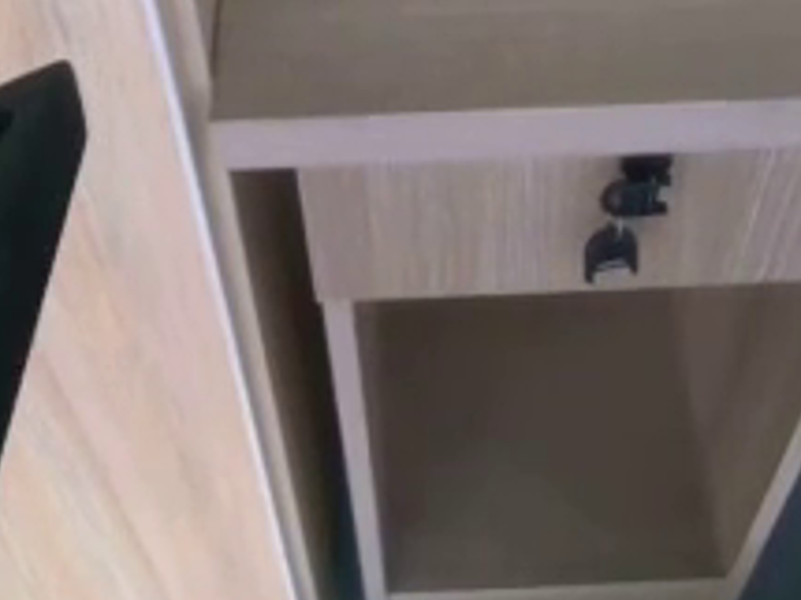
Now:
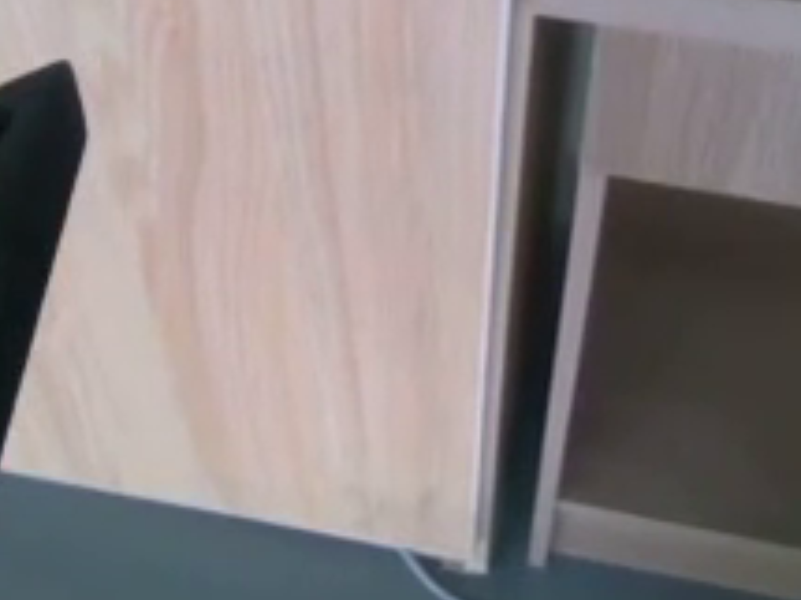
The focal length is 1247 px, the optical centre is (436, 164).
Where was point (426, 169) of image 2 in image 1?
[153, 336]
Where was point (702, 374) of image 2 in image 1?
[509, 423]
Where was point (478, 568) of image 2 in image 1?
out of view
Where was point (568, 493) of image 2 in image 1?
[397, 587]
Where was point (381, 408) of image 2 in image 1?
[176, 565]
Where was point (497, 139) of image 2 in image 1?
[220, 294]
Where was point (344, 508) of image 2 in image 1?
out of view
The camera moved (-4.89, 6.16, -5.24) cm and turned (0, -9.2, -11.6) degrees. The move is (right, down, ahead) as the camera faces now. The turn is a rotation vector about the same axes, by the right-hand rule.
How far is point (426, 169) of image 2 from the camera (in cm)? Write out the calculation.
In image 1: (153, 336)
Lens distortion: small
Corrected for the turn = (153, 336) rotated by (0, 9.2, 11.6) degrees = (329, 293)
Parallax in y = 293 - 169 = 124 px
Pixels from centre = 293 - 164 = 129 px
Depth = (focal length * move down - pixels from centre * move ahead) / parallax = (1247 * 6.16 - 129 * (-5.24)) / 124 = (7681.52 - (-675.96)) / 124 = 8357.48 / 124 = 67.4 cm
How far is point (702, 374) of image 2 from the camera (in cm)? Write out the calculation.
In image 1: (509, 423)
Lens distortion: small
Corrected for the turn = (509, 423) rotated by (0, 9.2, 11.6) degrees = (657, 458)
Parallax in y = 458 - 374 = 84 px
Pixels from centre = 458 - 164 = 294 px
Depth = (focal length * move down - pixels from centre * move ahead) / parallax = (1247 * 6.16 - 294 * (-5.24)) / 84 = (7681.52 - (-1540.56)) / 84 = 9222.08 / 84 = 109.8 cm
